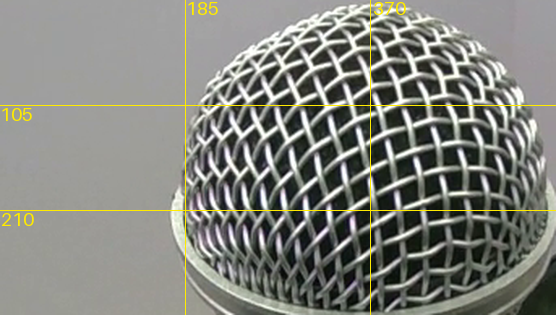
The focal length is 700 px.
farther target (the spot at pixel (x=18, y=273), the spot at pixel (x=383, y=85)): The spot at pixel (x=18, y=273).
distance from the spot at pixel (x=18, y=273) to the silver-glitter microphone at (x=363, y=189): 44 cm.
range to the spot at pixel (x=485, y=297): 8 cm.
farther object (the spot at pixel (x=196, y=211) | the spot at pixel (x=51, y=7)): The spot at pixel (x=51, y=7).
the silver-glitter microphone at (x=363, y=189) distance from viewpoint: 8 cm.
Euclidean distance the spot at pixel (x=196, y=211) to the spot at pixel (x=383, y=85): 3 cm.
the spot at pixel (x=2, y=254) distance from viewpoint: 47 cm.
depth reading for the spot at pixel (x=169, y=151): 53 cm.
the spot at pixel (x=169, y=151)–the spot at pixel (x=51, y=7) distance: 12 cm.
